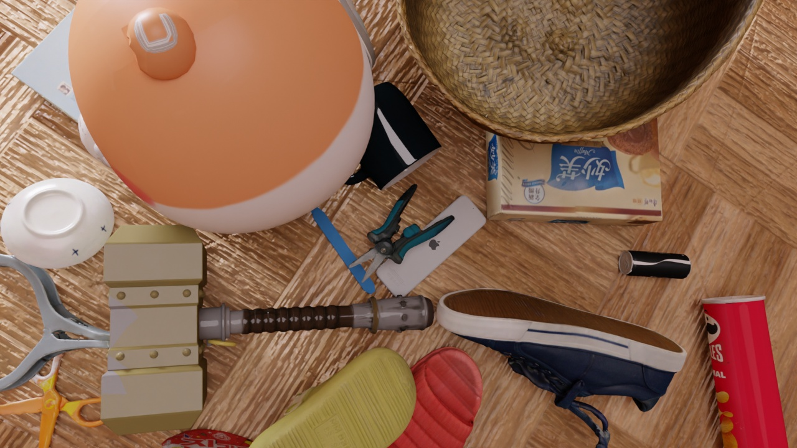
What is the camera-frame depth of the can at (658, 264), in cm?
71.1
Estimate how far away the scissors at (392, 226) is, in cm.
64.4
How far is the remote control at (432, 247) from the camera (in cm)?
67.6
